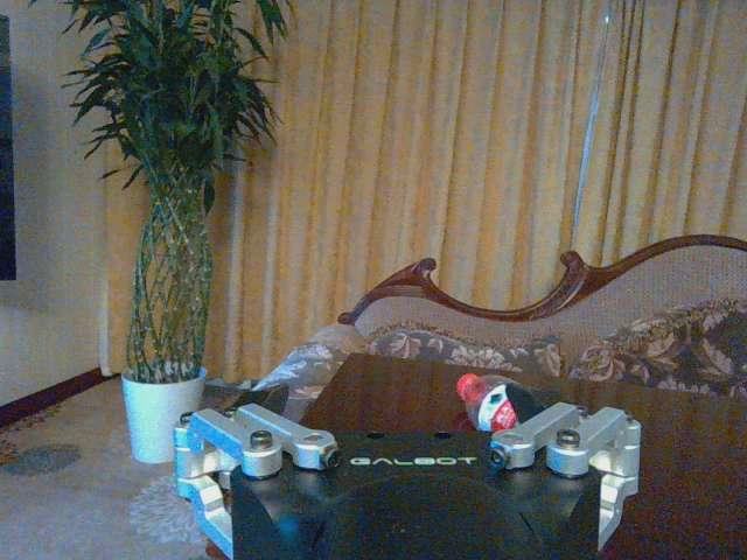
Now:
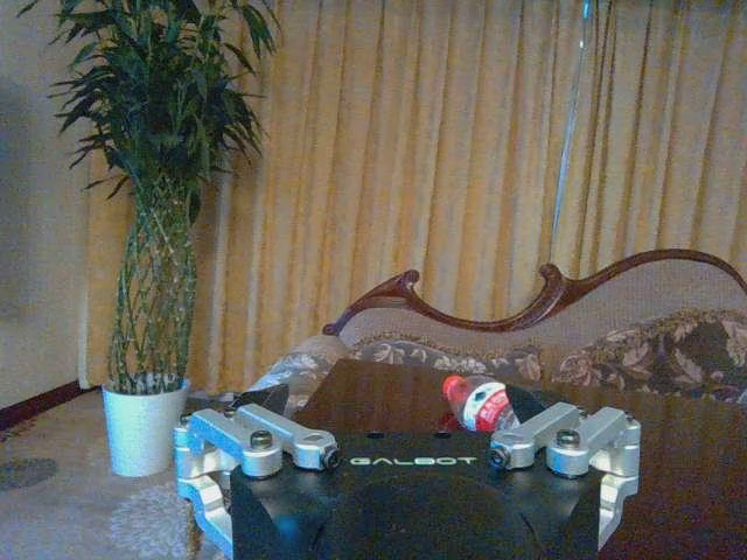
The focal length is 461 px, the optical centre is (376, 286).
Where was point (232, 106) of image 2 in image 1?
[245, 92]
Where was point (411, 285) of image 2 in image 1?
[428, 273]
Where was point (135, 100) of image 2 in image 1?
[148, 88]
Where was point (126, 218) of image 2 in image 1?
[142, 208]
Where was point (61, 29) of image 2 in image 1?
[74, 17]
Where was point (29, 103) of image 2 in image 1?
[46, 93]
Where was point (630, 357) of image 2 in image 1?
[655, 348]
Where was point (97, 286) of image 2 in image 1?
[116, 275]
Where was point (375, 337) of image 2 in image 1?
[391, 327]
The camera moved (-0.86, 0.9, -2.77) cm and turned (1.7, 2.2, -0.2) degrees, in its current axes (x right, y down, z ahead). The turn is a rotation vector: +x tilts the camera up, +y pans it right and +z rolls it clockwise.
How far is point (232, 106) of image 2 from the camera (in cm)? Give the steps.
Match in image 1: (245, 92)
Lens distortion: small
Corrected for the turn = (245, 92) rotated by (-1.7, -2.2, 0.2) degrees = (228, 105)
Shift in x = 228 - 232 = -4 px, too small to triangulate
Estimated depth: about 174.4 cm
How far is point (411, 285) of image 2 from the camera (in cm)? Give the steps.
Match in image 1: (428, 273)
Lens distortion: small
Corrected for the turn = (428, 273) rotated by (-1.7, -2.2, 0.2) degrees = (410, 287)
Shift in y = 287 - 285 = 2 px, too small to triangulate
Estimated depth: about 188.7 cm
